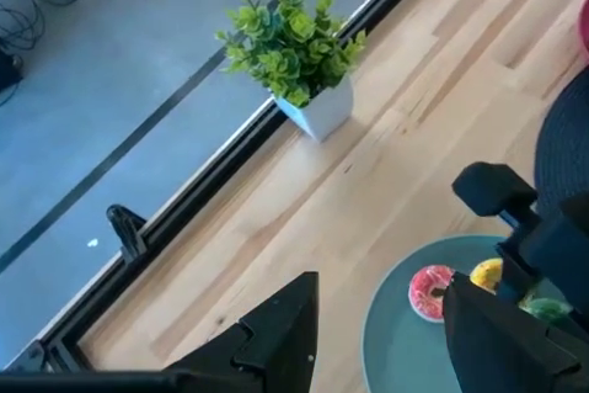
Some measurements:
gripper pushed 0.3 m where it points... still short of the pink donut? (yes/no)
Answer: No.
In this picture, how far from the camera is the grey-green plate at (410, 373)? [m] Use a full sentence.
Answer: Relative to the camera, the grey-green plate sits at a depth of 0.328 m.
How much should the claw move across and up or down to aim at the grey-green plate? [m] Use a full sentence.
Answer: Aiming the tool tip at the grey-green plate without moving forward requires 0.038 m right and 0.172 m down.
